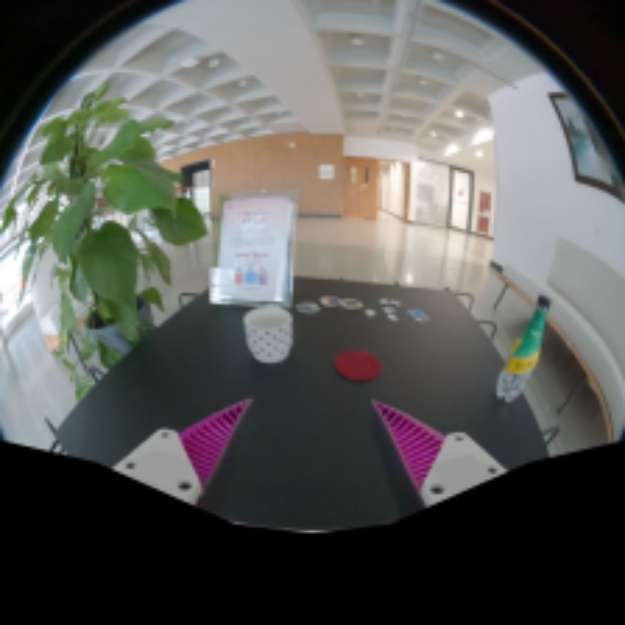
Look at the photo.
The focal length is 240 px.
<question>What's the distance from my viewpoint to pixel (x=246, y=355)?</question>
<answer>469 millimetres.</answer>
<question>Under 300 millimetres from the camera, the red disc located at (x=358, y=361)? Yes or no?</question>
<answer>No.</answer>
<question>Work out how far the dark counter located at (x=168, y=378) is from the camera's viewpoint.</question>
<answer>385 millimetres.</answer>
